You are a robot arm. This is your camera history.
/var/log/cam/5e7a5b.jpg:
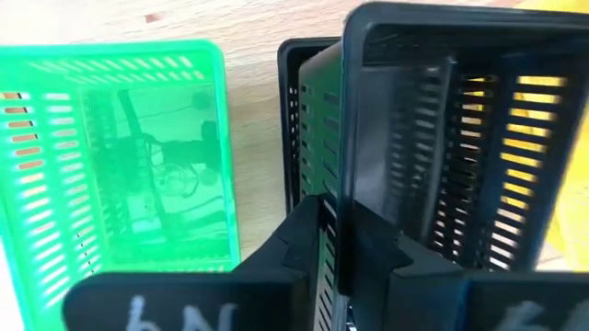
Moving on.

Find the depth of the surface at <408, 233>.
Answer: 17.0 cm
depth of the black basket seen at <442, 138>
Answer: 16.0 cm
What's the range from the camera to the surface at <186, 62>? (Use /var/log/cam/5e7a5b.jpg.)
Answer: 15.1 cm
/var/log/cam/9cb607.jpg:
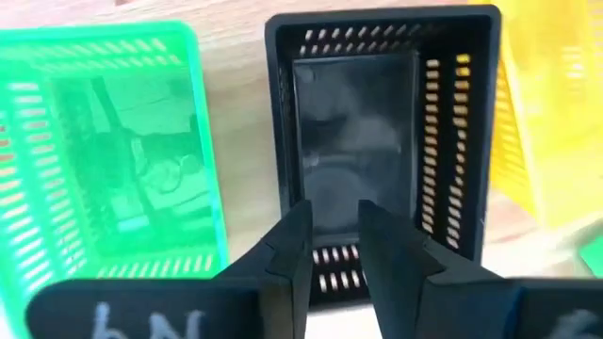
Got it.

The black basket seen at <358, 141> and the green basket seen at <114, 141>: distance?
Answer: 16.7 cm
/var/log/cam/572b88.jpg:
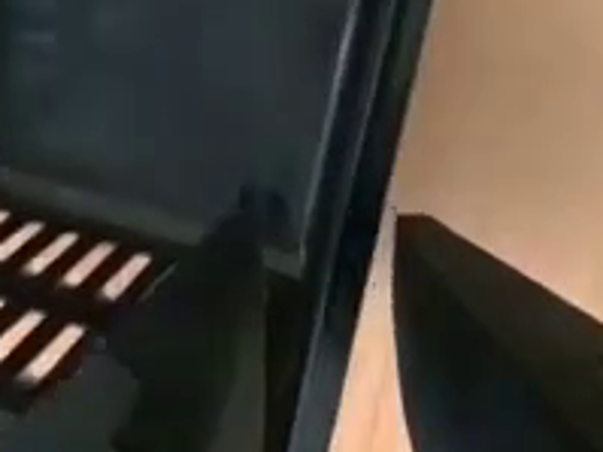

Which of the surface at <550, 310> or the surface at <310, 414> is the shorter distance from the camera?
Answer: the surface at <550, 310>
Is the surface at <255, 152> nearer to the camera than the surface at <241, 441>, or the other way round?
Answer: the surface at <241, 441>
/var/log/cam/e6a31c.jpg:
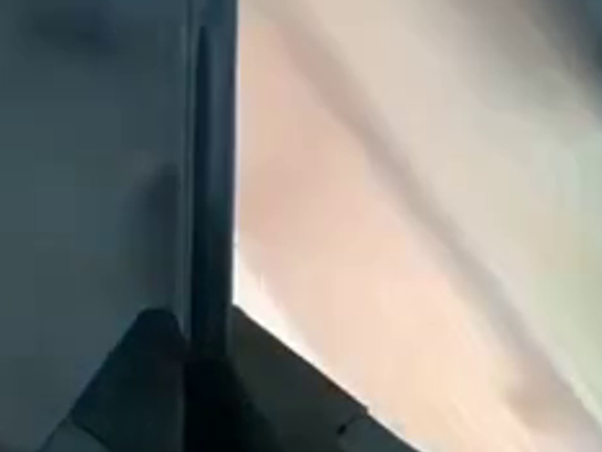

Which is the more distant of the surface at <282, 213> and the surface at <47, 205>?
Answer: the surface at <282, 213>
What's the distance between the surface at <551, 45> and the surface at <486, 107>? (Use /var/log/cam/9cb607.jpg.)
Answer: 12.9 cm
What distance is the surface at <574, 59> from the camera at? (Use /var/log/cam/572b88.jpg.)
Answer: 14.2 cm
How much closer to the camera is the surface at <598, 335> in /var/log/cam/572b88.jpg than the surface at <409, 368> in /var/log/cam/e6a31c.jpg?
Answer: 22.4 cm
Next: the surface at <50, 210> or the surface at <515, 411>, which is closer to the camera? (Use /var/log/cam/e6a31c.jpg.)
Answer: the surface at <50, 210>
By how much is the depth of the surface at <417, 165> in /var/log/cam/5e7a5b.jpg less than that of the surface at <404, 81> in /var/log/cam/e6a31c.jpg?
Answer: 12.2 cm
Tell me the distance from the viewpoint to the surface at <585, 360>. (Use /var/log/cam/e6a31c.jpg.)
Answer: 29.7 cm
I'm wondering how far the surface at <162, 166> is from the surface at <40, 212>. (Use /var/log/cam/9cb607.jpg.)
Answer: 7.2 cm
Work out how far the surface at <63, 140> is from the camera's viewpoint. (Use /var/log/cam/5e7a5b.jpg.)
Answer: 18.2 cm
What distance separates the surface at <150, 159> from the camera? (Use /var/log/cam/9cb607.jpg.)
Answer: 20.9 cm
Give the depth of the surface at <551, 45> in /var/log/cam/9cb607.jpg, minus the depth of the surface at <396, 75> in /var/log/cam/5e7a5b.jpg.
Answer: 7.4 cm
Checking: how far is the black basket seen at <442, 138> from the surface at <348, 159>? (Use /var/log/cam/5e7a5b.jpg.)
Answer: 10.7 cm
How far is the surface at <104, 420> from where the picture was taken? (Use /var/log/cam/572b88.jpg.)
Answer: 6.2 cm
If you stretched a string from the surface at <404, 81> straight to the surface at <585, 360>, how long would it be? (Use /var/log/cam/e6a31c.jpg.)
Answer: 10.8 cm
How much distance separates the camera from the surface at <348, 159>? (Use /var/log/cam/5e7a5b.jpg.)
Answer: 7.7 cm
